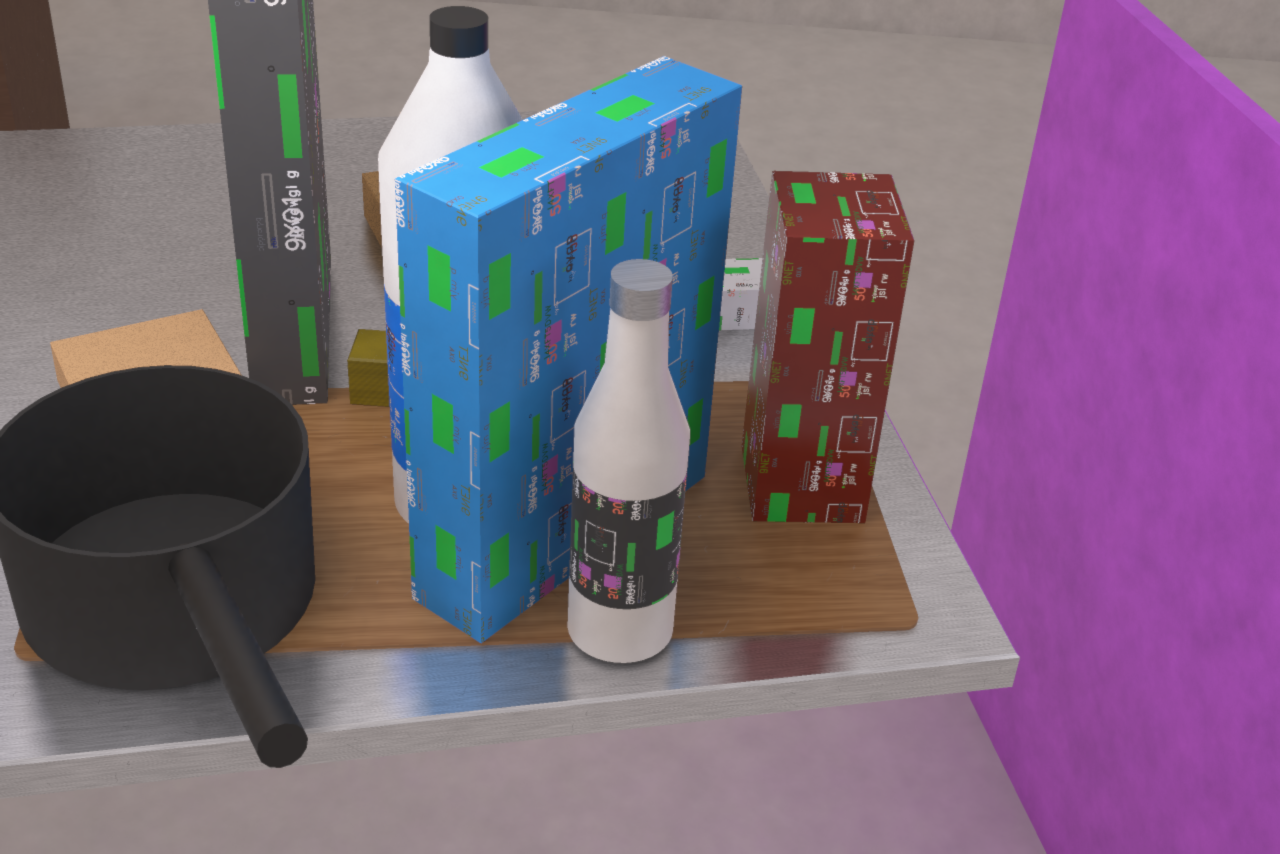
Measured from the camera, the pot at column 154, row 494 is 98.2 cm away.
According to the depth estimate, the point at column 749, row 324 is 118.0 cm from the camera.
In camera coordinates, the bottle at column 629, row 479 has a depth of 81.9 cm.
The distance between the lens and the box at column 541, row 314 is 81.4 cm.
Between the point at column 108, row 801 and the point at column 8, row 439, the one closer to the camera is the point at column 8, row 439.
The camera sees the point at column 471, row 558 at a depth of 86.9 cm.
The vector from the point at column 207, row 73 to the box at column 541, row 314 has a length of 253.1 cm.
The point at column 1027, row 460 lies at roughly 167.0 cm from the camera.
